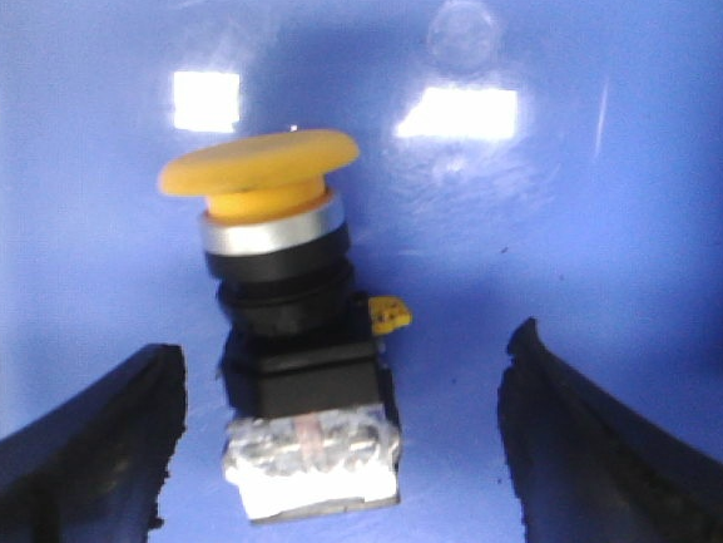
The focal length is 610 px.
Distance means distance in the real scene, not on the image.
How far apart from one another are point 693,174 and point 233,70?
0.107 metres

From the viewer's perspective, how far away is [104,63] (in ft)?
0.442

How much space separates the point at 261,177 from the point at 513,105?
63 millimetres

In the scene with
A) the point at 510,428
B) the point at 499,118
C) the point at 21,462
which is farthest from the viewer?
the point at 499,118

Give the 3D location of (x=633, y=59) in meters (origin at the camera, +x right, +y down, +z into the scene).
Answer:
(0.060, -0.047, 0.136)

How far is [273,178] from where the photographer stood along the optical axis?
112mm

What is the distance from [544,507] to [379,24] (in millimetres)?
101

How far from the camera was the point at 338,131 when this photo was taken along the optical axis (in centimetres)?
14.0

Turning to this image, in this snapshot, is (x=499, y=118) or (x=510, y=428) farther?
(x=499, y=118)

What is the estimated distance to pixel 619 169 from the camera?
142mm

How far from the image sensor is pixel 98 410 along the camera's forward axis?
0.089 metres

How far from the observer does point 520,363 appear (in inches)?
4.41

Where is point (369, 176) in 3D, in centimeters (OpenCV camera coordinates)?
(0.2, -2.2, 14.3)

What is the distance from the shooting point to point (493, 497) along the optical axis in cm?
16.6

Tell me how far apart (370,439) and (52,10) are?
0.114 m

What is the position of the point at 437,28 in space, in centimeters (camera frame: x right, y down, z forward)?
(1.7, -5.4, 13.4)

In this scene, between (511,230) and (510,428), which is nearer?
(510,428)

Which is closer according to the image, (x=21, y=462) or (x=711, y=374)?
(x=21, y=462)

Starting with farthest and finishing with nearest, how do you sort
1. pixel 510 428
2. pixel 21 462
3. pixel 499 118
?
pixel 499 118 → pixel 510 428 → pixel 21 462

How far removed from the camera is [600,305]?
5.93 inches

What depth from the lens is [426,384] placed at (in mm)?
157

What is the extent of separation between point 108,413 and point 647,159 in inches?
4.83

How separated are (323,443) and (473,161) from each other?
0.232 feet
